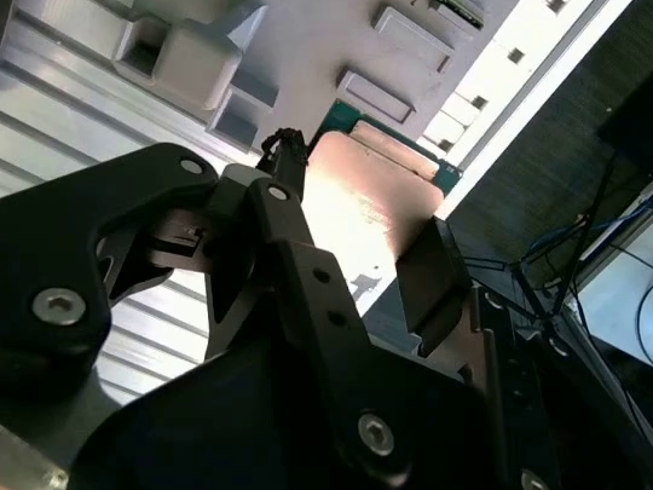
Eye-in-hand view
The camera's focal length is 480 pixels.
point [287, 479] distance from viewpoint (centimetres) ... 6.3
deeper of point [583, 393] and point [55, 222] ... point [583, 393]
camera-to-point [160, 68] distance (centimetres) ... 19.8
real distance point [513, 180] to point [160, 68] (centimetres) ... 124.2
